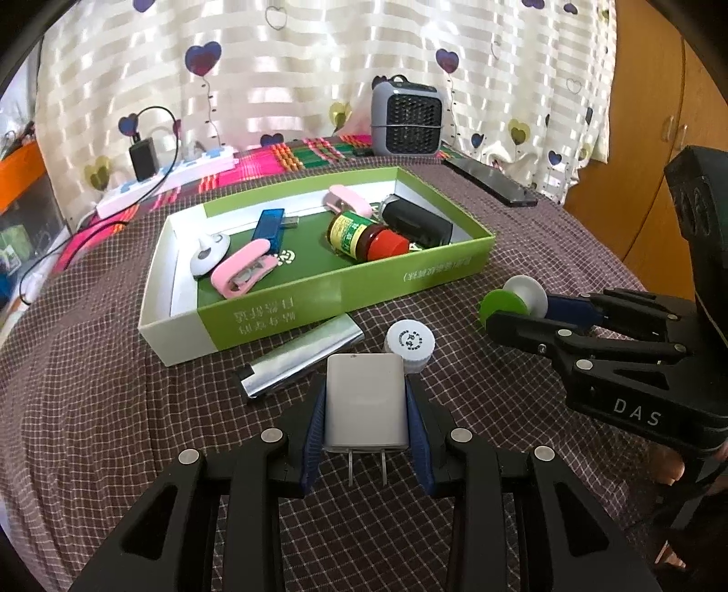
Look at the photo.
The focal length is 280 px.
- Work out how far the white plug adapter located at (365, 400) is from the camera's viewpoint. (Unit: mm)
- 104 mm or so.
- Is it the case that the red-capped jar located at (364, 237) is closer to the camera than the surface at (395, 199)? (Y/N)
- Y
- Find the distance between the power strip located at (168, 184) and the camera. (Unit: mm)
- About 324 mm from the camera.
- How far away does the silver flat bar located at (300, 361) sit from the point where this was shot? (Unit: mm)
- Depth: 142 mm.
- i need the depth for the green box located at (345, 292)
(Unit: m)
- Maybe 0.159 m.
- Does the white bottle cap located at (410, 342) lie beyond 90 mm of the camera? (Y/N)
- Y
